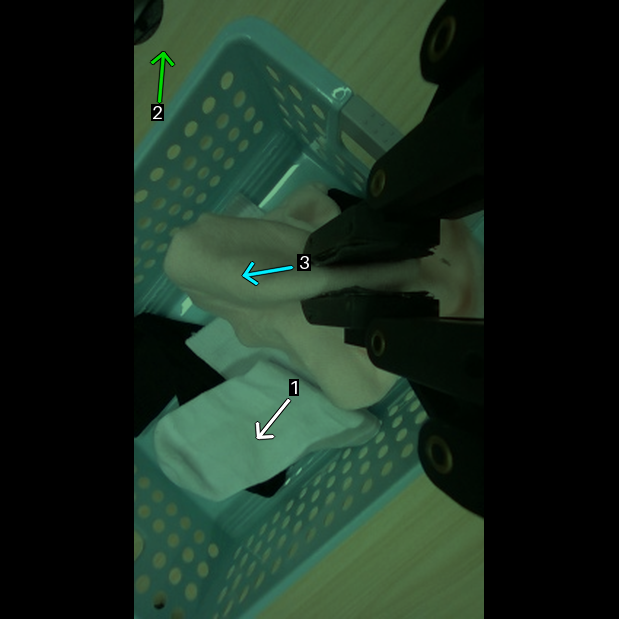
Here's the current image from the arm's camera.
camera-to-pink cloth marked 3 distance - 10.7 cm
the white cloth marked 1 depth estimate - 22.8 cm
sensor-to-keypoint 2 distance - 22.9 cm
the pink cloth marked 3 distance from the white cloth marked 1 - 16.0 cm
